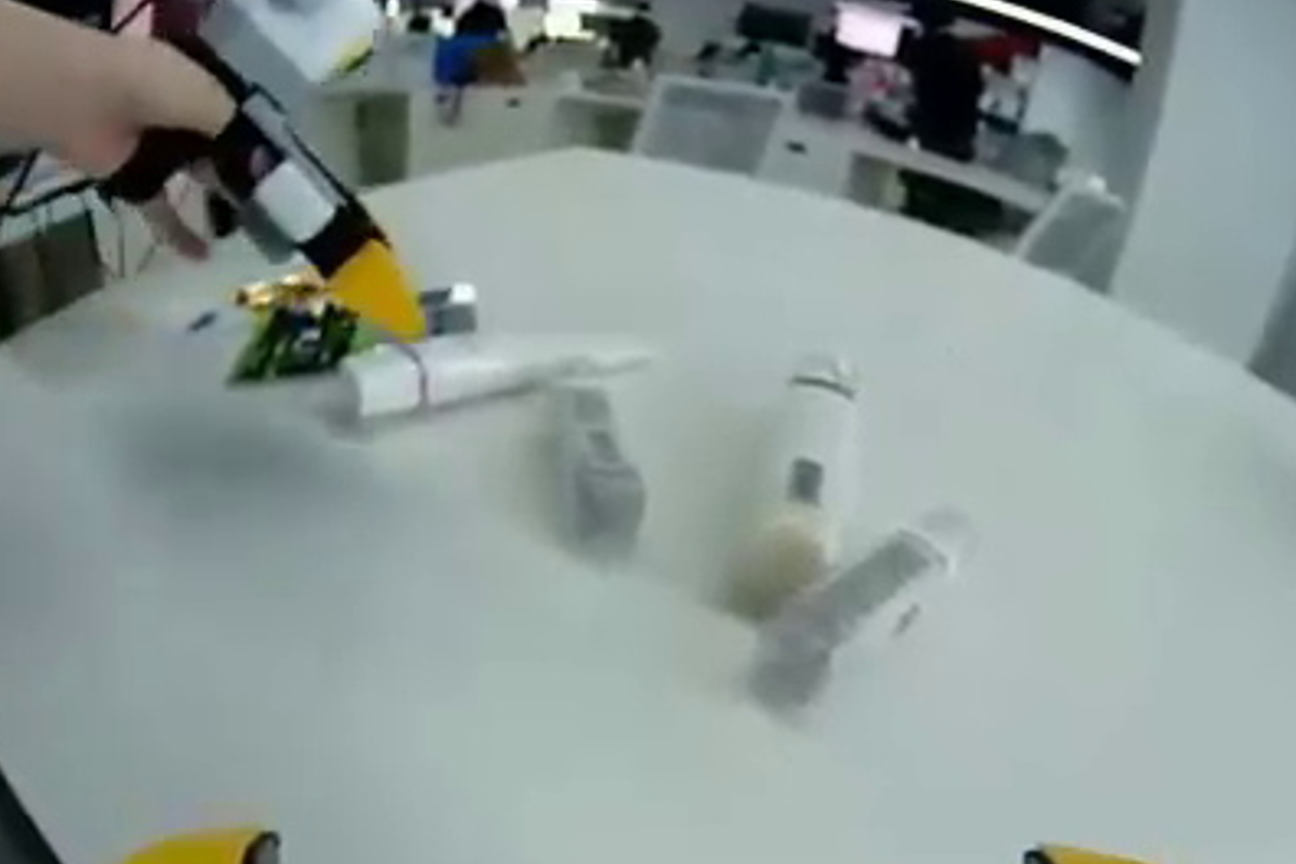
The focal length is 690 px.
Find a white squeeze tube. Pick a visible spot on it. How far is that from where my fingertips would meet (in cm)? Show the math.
Where the fingertips would meet: at (679, 814), depth ≈ 12.8 cm
White squeeze tube: at (813, 469), depth ≈ 26.2 cm
Forward = object depth − fingertip depth = 26.2 − 12.8 = 13.4 cm
Right of the fingertips ≈ 6.3 cm
Down from the fingertips ≈ -8.0 cm
Distance = √(forward² + right² + down²) = √(13.4² + 6.3² + (-8.0)²) = 16.8 cm
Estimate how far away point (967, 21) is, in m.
3.638
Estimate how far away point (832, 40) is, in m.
4.064
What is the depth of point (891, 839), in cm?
18.5
